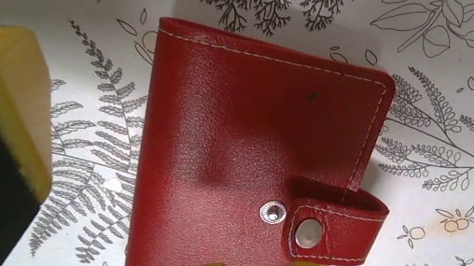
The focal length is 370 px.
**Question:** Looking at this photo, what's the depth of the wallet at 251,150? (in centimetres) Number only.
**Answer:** 11.2

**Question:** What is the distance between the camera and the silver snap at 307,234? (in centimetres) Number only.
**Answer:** 11.4

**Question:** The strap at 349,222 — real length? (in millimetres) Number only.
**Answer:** 33

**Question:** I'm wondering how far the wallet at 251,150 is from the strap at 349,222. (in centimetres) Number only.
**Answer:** 4.0

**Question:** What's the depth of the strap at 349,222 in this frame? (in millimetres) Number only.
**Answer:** 118

